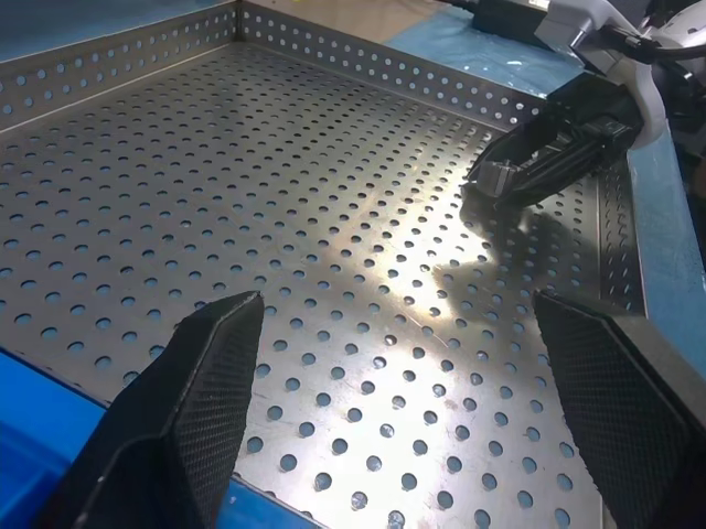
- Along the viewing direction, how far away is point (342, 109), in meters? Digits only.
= 0.383
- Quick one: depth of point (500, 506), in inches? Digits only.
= 6.4
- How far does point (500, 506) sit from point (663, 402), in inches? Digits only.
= 4.9
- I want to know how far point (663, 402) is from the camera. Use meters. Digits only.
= 0.062
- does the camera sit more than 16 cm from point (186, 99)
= Yes
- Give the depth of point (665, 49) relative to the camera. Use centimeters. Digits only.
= 24.1
